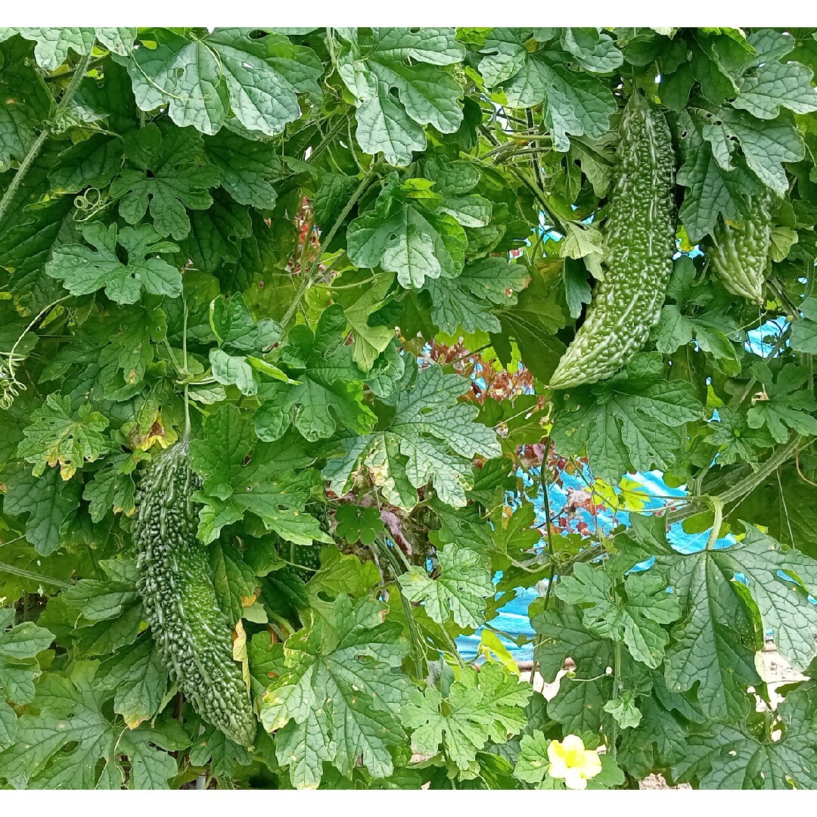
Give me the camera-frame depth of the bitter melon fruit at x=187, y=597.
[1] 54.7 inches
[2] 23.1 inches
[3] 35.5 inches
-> 3
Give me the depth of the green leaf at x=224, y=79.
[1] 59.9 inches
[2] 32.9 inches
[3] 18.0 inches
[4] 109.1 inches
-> 2
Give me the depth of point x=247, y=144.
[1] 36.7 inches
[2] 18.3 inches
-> 1
